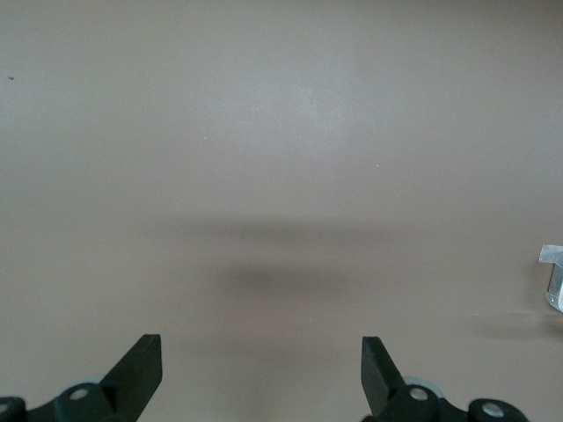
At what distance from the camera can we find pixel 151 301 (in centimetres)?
58.2

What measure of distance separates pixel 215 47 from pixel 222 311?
1.396 feet

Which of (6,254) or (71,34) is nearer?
(71,34)

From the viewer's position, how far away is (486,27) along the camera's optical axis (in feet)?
1.645

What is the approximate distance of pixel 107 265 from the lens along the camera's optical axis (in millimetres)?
573

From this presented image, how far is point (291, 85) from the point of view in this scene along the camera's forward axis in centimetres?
52.0

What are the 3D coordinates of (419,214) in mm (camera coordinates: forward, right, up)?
(549, 218, 0)

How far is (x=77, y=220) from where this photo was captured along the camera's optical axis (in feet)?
1.840

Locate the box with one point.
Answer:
[555,278]

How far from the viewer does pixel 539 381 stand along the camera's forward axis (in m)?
0.593

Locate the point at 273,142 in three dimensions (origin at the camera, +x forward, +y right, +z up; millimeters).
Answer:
(535, -17, 113)

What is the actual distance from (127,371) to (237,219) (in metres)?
0.440

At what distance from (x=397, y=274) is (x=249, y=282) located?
0.810 feet

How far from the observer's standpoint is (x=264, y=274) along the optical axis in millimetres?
570

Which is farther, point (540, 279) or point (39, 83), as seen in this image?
point (540, 279)

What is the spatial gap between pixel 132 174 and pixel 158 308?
0.230m

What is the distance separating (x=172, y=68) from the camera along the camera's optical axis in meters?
0.519

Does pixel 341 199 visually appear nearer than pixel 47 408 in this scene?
No
